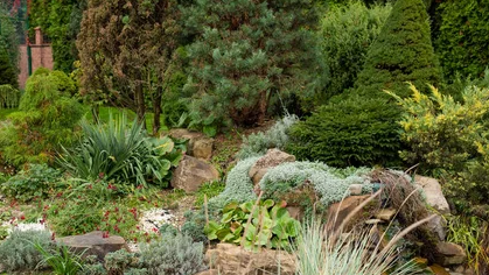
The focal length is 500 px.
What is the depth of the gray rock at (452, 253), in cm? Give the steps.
Endpoints: (435, 255), (466, 254)
True size ≈ 33.2 cm
Apparent size = √((466 - 435)² + (255 - 254)²) = 31 px
Distance = focal length × true size / apparent size = 500 × 33.2 / 31 = 535.5 cm
